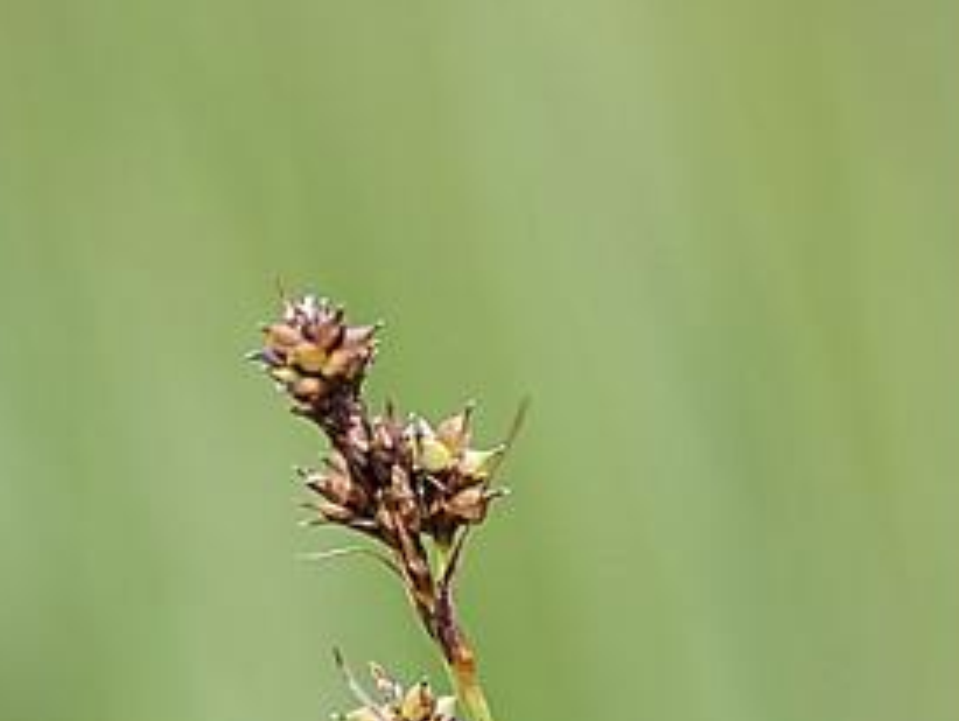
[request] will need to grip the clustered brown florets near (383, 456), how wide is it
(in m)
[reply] 0.010
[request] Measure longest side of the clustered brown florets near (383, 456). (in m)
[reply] 0.021
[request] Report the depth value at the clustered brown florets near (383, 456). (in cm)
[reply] 18.6
